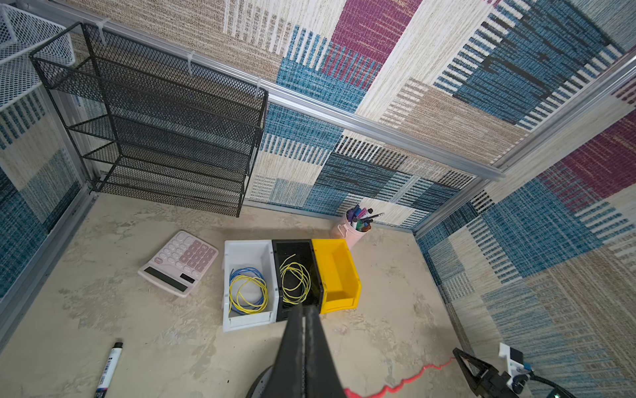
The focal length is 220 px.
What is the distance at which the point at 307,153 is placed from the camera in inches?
26.61

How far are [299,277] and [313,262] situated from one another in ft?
0.225

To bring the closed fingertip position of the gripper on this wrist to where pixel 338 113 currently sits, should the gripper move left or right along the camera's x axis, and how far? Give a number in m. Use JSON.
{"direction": "right", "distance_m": 0.077}

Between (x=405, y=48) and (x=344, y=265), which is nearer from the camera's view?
(x=405, y=48)

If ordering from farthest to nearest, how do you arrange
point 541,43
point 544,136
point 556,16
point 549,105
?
point 544,136
point 549,105
point 541,43
point 556,16

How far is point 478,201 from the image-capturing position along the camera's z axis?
808 millimetres

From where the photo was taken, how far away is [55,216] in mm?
553

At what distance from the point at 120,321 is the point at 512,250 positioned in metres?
1.053

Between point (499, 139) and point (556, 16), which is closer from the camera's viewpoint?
point (556, 16)

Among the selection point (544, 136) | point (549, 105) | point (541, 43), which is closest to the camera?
point (541, 43)

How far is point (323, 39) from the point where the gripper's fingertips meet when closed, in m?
0.496

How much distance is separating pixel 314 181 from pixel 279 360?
698 millimetres

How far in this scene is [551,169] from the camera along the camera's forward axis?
635 mm

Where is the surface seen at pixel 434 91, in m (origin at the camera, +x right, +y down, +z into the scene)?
(0.321, -0.235, 0.552)

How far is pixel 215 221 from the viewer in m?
0.671

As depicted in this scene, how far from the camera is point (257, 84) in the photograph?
1.521ft

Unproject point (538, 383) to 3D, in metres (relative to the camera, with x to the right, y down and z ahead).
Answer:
(0.566, 0.432, 0.540)

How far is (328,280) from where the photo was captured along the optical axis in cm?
68.7

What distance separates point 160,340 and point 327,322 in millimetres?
391

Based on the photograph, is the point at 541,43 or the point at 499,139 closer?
the point at 541,43

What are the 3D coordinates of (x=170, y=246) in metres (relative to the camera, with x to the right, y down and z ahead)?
(-0.338, 0.127, 0.560)

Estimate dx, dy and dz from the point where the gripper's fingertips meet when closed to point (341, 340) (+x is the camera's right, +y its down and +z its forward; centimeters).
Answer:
(9.6, 31.9, 50.1)

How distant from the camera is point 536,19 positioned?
450 mm

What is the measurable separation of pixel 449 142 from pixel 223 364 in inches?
31.88

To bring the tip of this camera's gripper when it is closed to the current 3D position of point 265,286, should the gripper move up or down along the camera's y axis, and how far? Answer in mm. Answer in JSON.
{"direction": "down", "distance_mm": 178}

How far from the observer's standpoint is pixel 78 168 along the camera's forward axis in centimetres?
59.8

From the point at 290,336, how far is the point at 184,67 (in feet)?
1.673
